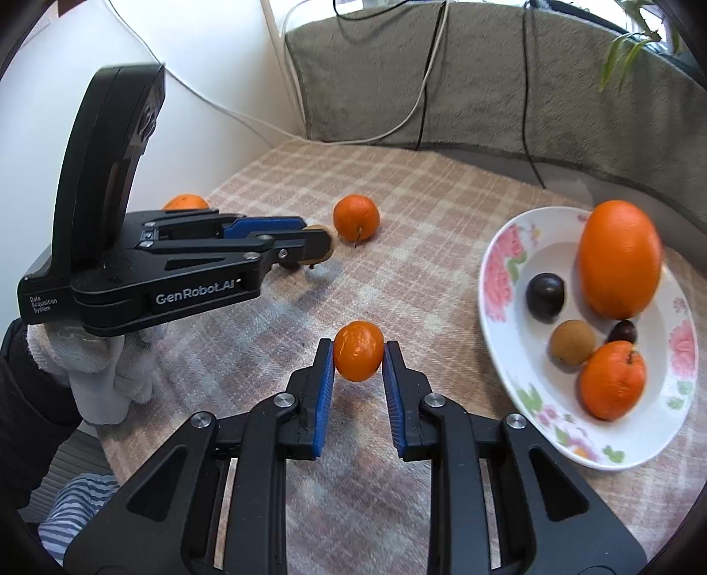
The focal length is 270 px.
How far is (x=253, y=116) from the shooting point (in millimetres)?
345

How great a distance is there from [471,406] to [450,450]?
0.078 meters

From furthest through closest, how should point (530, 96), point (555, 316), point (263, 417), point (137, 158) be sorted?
1. point (530, 96)
2. point (555, 316)
3. point (137, 158)
4. point (263, 417)

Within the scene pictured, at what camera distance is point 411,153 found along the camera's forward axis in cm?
29.6

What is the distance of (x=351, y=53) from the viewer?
25.9 centimetres

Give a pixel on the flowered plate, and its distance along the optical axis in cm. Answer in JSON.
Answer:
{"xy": [504, 266], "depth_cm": 14.3}

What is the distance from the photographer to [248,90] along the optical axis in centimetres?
31.4

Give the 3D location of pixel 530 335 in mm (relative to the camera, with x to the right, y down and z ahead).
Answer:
(100, 32, 130)

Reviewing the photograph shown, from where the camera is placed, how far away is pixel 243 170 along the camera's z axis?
14.39 inches

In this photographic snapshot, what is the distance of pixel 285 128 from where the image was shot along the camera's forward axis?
15.51 inches

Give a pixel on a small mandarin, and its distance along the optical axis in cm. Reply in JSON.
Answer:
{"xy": [358, 357], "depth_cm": 11.0}

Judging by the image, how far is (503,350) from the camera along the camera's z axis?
0.108 meters

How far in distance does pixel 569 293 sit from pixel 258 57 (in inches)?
18.93

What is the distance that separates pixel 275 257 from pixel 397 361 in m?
0.080

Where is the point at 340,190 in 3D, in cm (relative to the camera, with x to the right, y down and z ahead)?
(-1.5, -9.2, 27.3)

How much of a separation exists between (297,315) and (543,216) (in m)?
0.188

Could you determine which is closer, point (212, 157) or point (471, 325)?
point (471, 325)

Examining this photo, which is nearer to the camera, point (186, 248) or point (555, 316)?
point (186, 248)

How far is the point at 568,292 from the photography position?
0.465 ft
